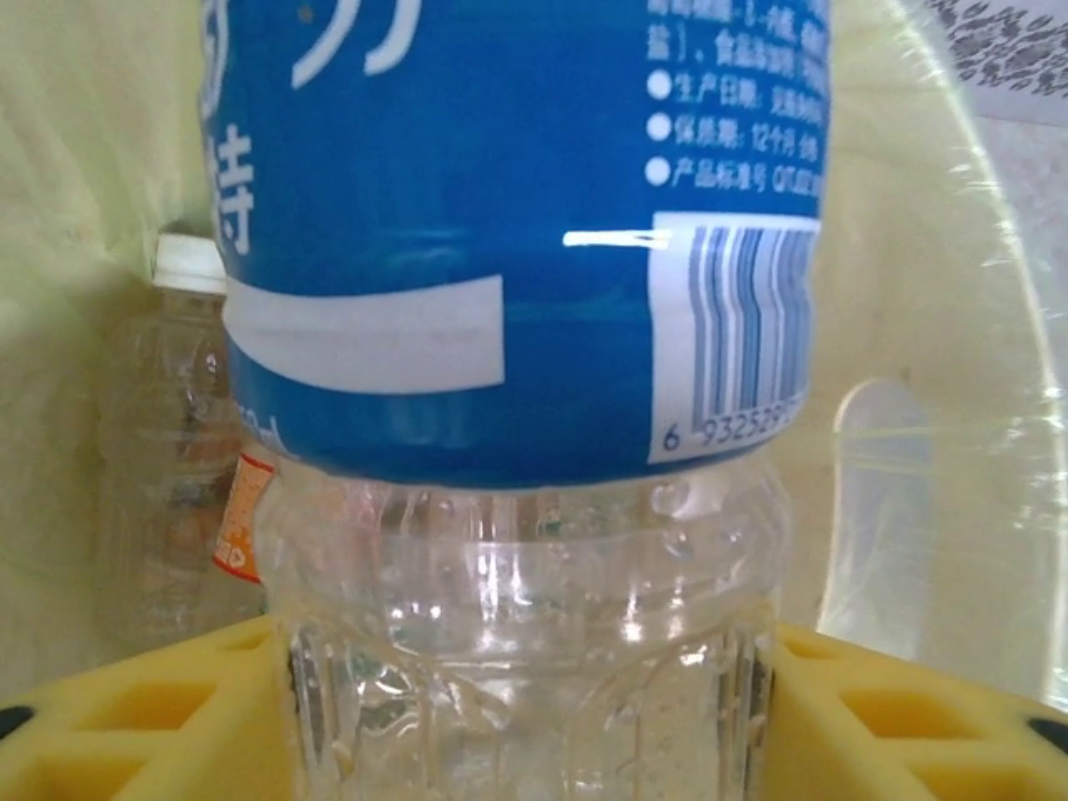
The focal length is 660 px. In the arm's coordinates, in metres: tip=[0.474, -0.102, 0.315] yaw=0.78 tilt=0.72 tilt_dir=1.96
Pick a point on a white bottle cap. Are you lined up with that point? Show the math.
White bottle cap: at (187, 259)
Where the gripper would land if lowered straight down: (528, 645)
Gap right in the picture: about -0.083 m
Gap up in the picture: about 0.120 m
Picture right, in the arm's axes = (cos(yaw), sin(yaw)) = (cos(0.78), sin(0.78)) = (0.711, 0.703)
Picture up, in the arm's axes = (-sin(yaw), cos(yaw)) = (-0.703, 0.711)
Move = gap right * picture right + gap up * picture up = -0.083 * (0.711, 0.703) + 0.120 * (-0.703, 0.711) = (-0.143, 0.027) m
Goal = tip + move = (0.474, -0.102) + (-0.143, 0.027) = (0.331, -0.075) m
Length of the move = sqrt((-0.143)^2 + 0.027^2) = 0.146 m
Lined up (within 0.02 m)? 0.146 >= 0.02, so no
